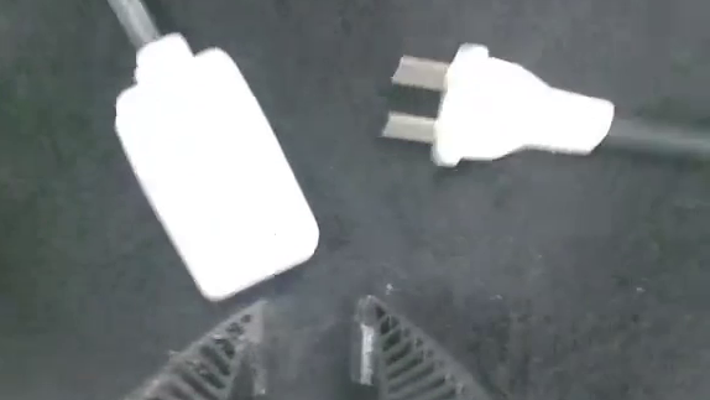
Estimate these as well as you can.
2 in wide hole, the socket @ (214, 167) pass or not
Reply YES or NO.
YES
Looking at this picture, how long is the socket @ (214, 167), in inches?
The real-world length of the socket @ (214, 167) comes to approximately 2.4 in.
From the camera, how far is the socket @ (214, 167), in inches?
The socket @ (214, 167) lies at roughly 5.0 in from the camera.
